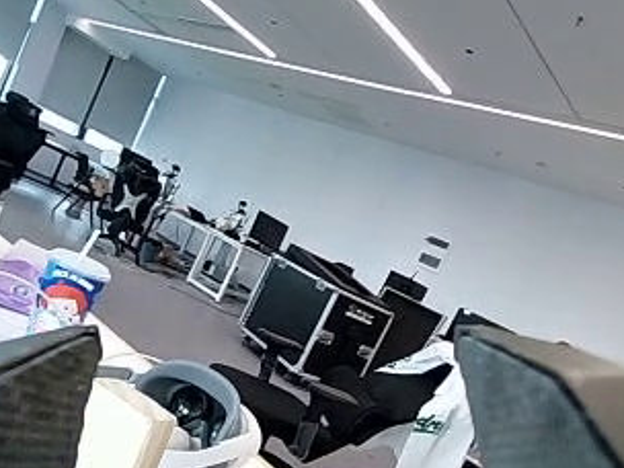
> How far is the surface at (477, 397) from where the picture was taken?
3.5 in
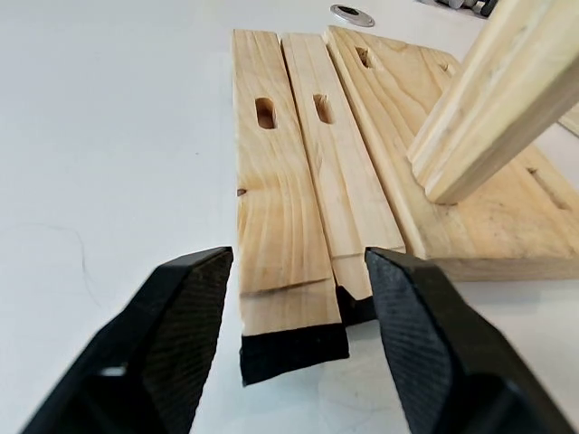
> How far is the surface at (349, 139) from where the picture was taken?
6.2 in
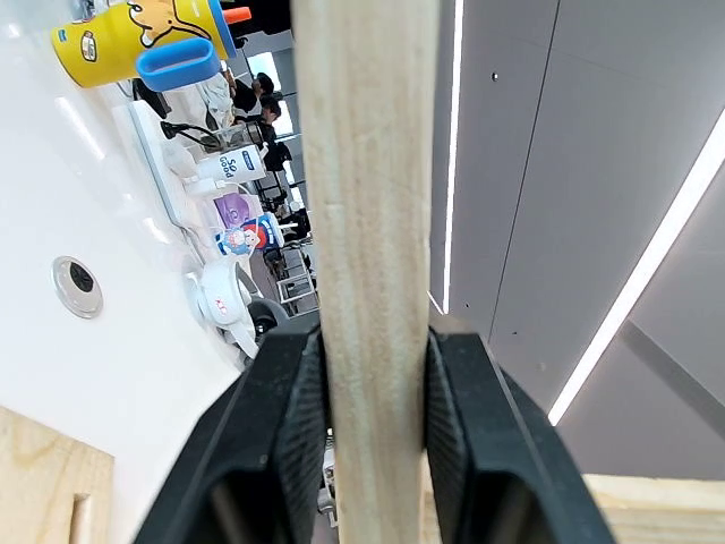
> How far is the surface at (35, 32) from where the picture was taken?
14.7 in
